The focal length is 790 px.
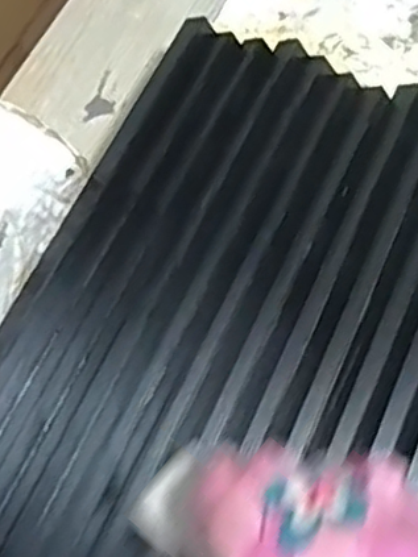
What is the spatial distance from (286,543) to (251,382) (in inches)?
4.51

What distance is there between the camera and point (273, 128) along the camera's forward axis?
16.93 inches

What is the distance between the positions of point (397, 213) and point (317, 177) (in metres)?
0.05

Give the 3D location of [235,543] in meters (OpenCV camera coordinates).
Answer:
(0.009, 0.091, 0.274)

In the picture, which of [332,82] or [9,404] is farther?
[332,82]

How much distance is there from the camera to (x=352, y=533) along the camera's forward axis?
0.27 m

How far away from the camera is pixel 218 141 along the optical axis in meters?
0.43

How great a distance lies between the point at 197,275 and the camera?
15.83 inches

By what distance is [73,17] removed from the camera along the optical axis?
533 millimetres

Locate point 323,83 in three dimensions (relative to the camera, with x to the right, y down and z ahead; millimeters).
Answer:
(65, -110, 442)

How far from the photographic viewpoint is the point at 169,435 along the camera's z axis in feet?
1.21

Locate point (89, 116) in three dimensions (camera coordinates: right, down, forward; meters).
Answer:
(-0.075, -0.102, 0.505)

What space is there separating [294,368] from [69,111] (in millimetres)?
235

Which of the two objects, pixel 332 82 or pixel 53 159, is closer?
pixel 53 159

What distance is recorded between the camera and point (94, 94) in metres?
0.51

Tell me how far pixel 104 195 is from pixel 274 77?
4.62 inches

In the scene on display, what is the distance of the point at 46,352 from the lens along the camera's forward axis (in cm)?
38.9

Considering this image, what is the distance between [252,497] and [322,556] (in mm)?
33

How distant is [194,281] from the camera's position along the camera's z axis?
401 mm

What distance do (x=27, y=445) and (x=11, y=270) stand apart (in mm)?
82

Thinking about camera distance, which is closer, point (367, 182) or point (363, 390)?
point (363, 390)
